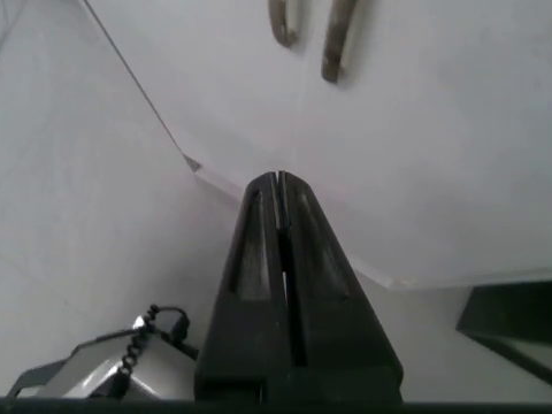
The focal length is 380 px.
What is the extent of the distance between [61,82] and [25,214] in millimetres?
391

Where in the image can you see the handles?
[338,46]

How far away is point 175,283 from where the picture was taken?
0.908 m

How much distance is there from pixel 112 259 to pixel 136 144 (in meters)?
0.307

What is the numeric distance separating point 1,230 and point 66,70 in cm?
48.4

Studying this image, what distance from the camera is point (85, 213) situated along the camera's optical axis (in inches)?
36.85

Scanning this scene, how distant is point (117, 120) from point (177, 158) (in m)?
0.208

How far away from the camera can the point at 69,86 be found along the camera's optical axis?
1028 mm

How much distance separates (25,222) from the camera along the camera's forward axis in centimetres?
95.1

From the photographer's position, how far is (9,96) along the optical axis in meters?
1.035

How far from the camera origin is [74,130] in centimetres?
99.4

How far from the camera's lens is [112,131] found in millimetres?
988

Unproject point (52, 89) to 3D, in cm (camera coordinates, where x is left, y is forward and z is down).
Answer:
(64.3, 103.1, -33.9)

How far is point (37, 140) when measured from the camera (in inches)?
39.03

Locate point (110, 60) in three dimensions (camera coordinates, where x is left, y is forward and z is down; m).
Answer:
(0.475, 1.044, -0.422)
